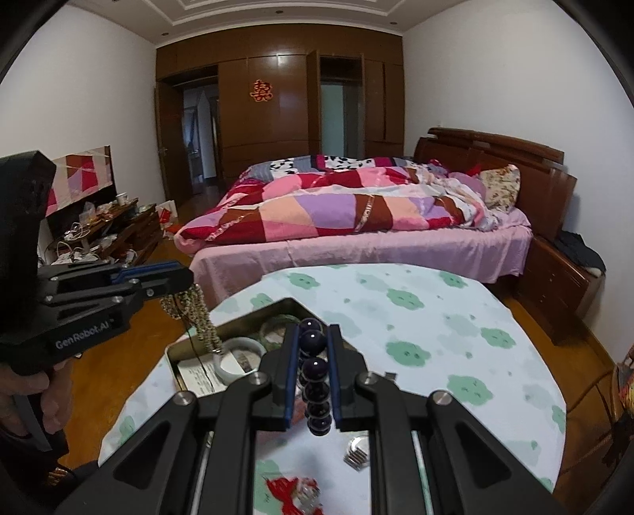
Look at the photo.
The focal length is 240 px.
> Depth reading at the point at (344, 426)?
about 67 mm
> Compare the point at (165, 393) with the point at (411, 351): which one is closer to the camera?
the point at (165, 393)
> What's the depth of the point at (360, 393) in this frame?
about 74 mm
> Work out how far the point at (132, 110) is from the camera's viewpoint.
about 1742 mm
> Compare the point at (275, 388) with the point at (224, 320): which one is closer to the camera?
the point at (275, 388)
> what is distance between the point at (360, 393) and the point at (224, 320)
about 332 mm
